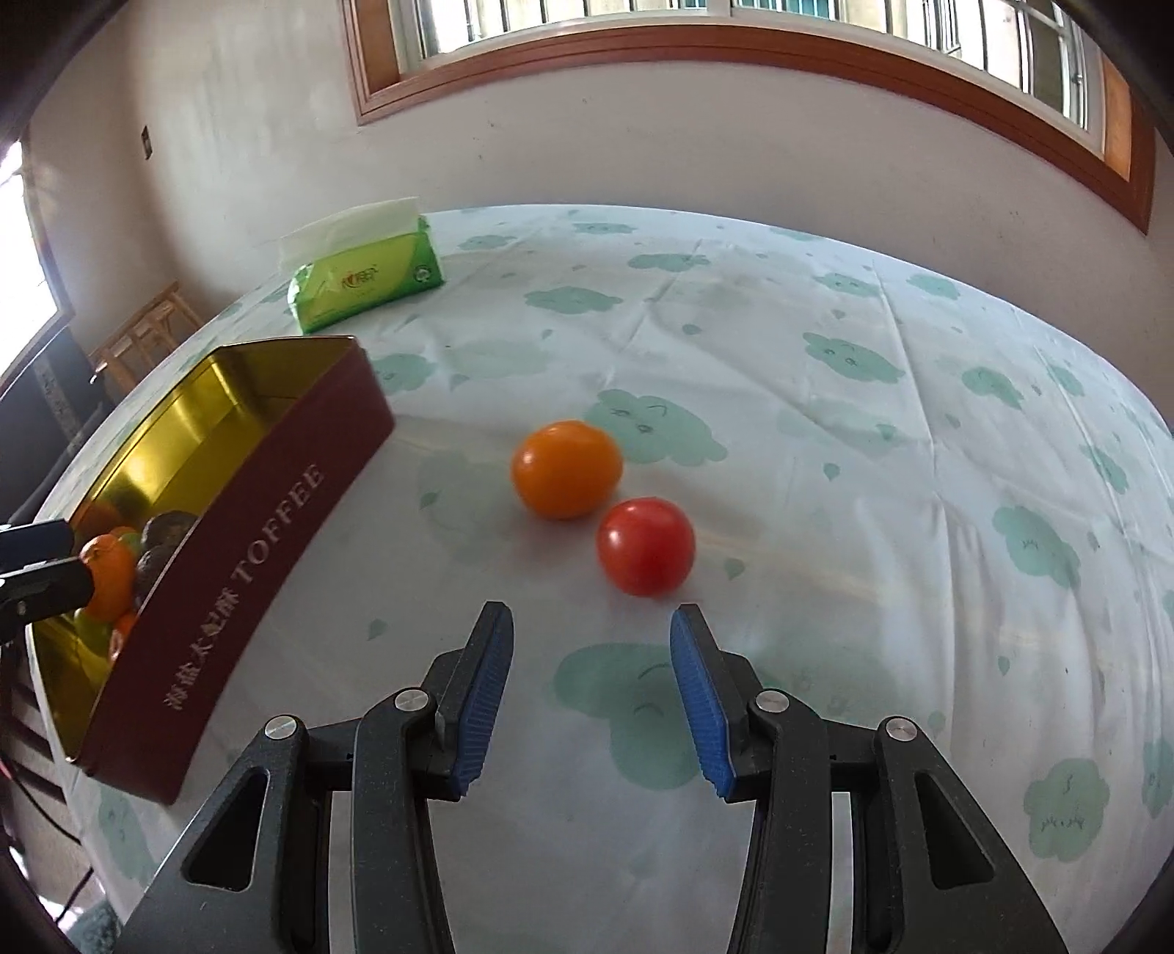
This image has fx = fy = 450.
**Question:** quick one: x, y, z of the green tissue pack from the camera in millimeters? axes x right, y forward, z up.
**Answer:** -181, 295, 195

